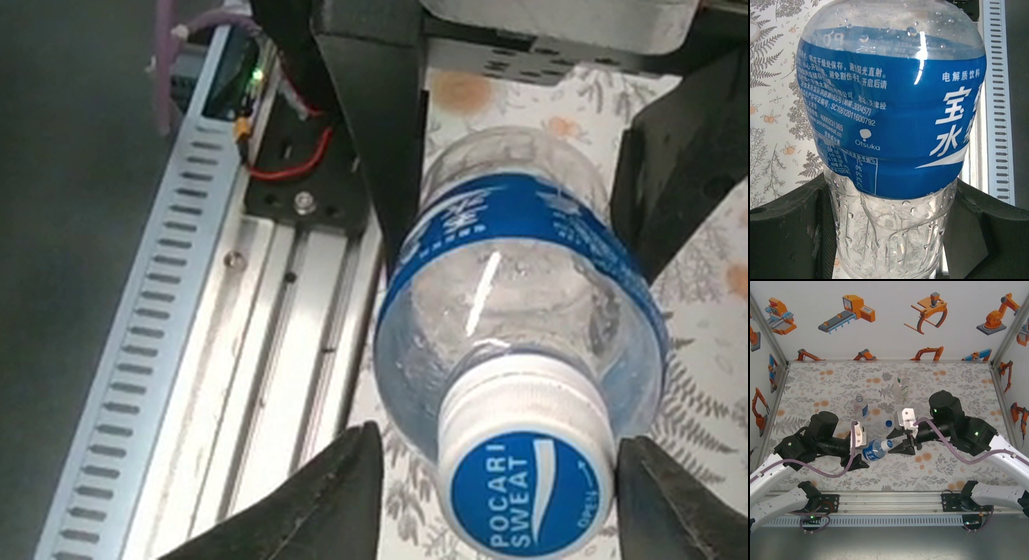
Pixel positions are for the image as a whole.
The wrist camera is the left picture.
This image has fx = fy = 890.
how far is the hand from the white cap at pixel (527, 454) at the finger tips

0.010 m

